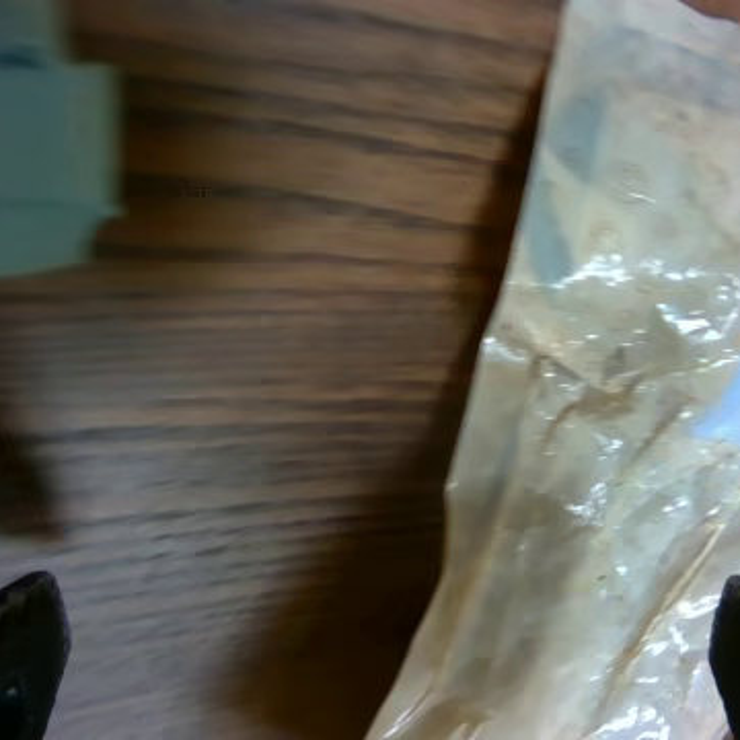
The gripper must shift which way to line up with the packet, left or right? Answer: right
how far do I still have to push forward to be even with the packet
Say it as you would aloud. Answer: four centimetres
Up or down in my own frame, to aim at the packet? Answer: up
